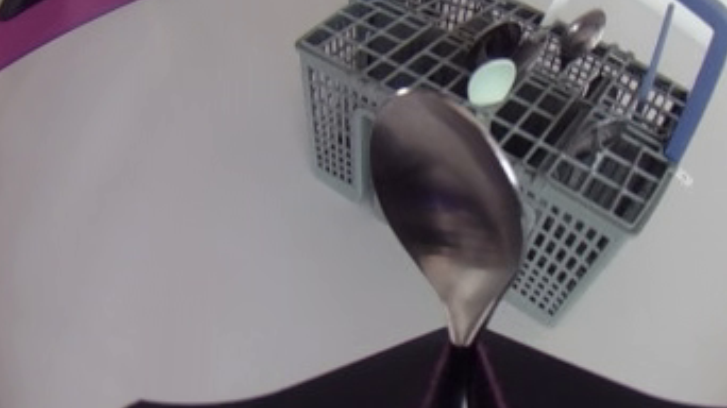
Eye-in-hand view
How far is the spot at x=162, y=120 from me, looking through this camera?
Approx. 0.413 meters.
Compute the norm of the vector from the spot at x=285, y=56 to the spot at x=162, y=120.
Approx. 0.137 meters.
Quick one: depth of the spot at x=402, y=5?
Approx. 0.299 meters.
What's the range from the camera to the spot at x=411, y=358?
Approx. 0.083 meters.
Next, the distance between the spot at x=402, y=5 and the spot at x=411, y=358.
Approx. 0.268 meters.
